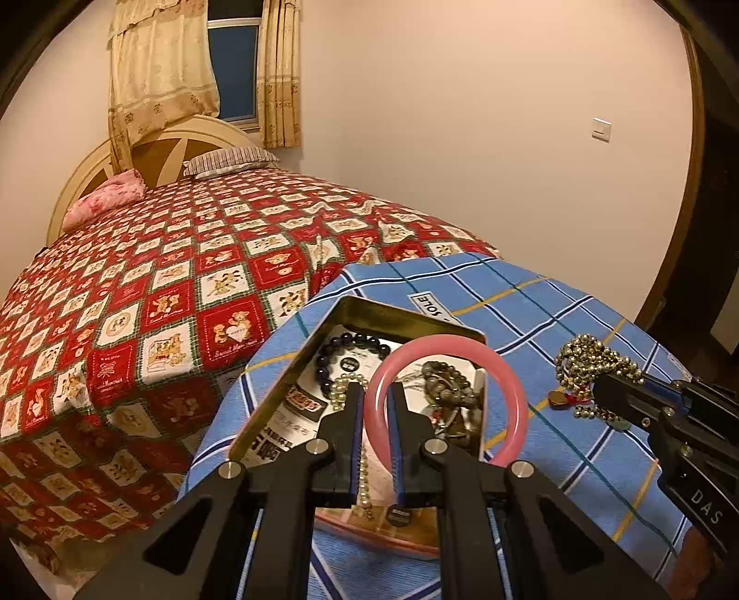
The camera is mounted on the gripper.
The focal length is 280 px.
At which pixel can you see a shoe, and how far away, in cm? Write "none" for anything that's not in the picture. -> none
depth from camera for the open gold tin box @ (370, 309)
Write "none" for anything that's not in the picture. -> Somewhere near 28.4 cm.
